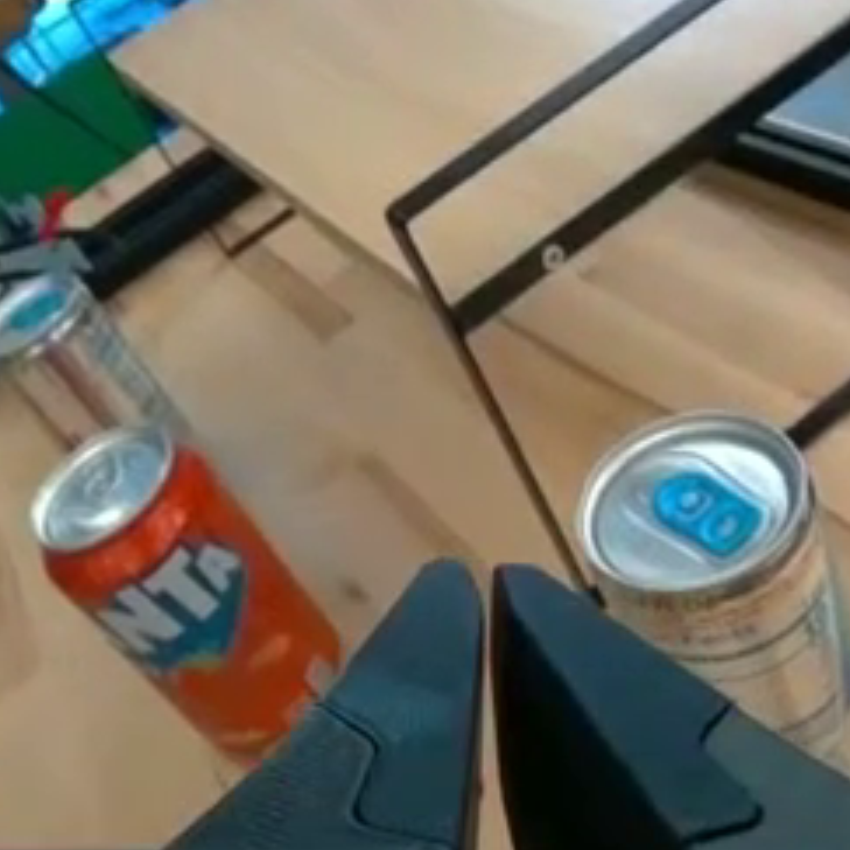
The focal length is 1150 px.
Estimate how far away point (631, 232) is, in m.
0.547
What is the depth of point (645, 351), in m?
0.487
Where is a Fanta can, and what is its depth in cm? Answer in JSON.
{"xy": [166, 564], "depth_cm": 36.1}
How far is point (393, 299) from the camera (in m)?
0.592
